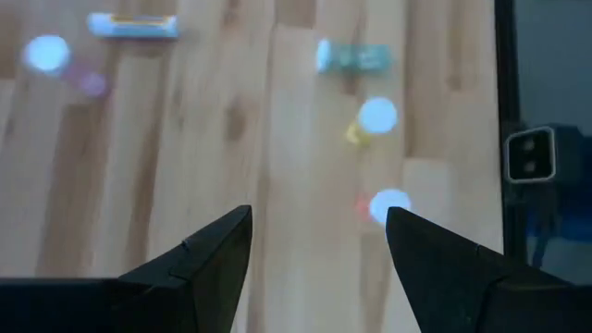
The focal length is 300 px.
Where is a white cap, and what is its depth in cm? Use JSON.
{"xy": [376, 116], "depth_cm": 21.6}
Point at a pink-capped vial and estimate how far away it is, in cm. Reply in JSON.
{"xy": [48, 59], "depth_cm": 20.7}
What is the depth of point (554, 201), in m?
0.240
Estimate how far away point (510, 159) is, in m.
0.266
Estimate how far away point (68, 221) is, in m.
0.250
